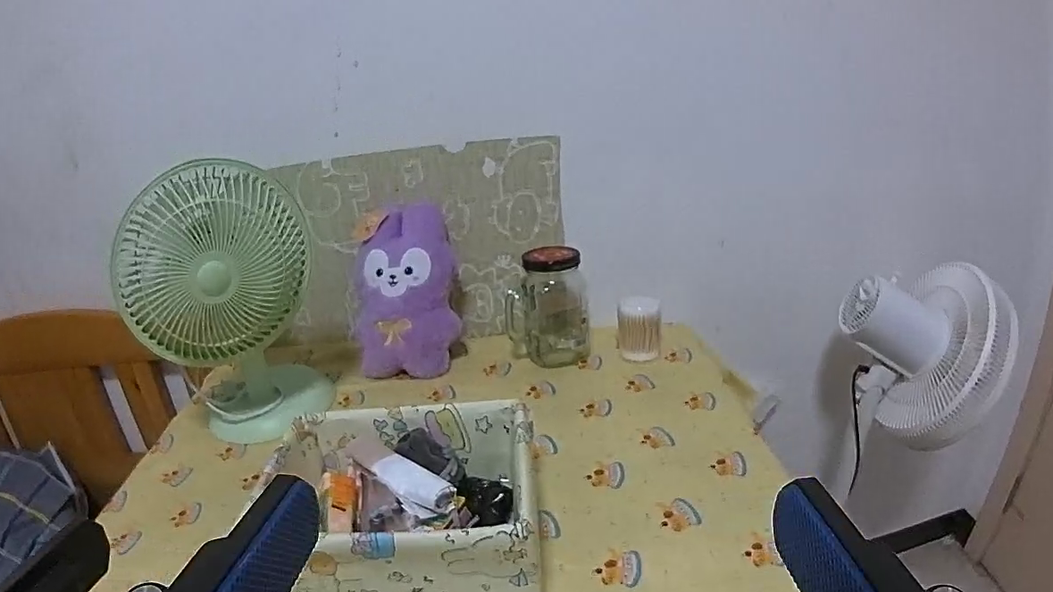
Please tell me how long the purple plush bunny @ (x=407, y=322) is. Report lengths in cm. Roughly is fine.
22 cm.
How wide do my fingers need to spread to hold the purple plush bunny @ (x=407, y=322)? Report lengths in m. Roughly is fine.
0.12 m.
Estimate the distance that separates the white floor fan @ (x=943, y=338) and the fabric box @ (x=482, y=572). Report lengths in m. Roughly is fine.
0.69 m.
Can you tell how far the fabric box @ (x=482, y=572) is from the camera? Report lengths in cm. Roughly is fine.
31 cm.
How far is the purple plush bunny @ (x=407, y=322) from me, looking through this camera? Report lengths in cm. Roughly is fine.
67 cm.
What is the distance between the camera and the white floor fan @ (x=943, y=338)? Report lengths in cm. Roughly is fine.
63 cm.
